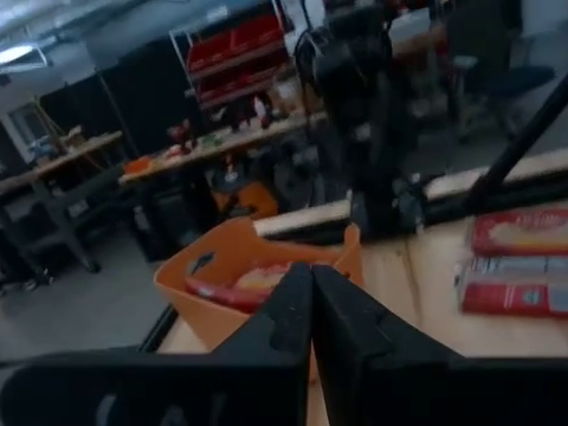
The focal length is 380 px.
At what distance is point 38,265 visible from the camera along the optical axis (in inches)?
137.24

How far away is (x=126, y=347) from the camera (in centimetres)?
221.7

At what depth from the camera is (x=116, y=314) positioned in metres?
2.600

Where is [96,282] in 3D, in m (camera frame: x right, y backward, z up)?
(-1.574, -3.183, -0.581)

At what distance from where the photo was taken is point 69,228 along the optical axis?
10.949 ft

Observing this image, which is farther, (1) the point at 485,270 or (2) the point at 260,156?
(2) the point at 260,156

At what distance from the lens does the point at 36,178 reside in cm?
316.1

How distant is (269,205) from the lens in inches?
108.99

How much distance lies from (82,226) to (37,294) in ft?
2.346

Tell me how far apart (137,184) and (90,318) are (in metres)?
1.061

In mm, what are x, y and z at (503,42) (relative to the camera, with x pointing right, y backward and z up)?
(1671, -2916, 1302)

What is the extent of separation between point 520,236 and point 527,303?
13.5cm

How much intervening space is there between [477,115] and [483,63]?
1.319ft

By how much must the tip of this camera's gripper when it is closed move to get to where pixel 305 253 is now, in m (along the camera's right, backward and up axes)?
(0.023, -0.452, -0.040)

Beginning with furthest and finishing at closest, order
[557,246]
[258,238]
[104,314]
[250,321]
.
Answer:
[104,314]
[258,238]
[557,246]
[250,321]

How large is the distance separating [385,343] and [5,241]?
424.4cm

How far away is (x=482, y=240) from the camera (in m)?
0.545

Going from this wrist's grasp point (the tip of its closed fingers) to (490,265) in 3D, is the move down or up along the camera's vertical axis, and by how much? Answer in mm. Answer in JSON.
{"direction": "down", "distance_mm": 49}

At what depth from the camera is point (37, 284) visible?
3.580 metres

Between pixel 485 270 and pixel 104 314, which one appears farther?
pixel 104 314

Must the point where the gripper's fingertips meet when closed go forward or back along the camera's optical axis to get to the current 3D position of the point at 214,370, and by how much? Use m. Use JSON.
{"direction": "back", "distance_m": 0.075}

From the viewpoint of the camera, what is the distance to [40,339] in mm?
2625

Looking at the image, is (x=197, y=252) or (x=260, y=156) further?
(x=260, y=156)

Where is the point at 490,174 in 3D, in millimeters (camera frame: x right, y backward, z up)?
(334, -621, 62)

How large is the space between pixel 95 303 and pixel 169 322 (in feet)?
8.449

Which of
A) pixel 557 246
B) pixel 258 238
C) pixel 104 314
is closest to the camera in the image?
pixel 557 246

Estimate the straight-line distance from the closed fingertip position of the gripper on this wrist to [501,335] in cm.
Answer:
39.7
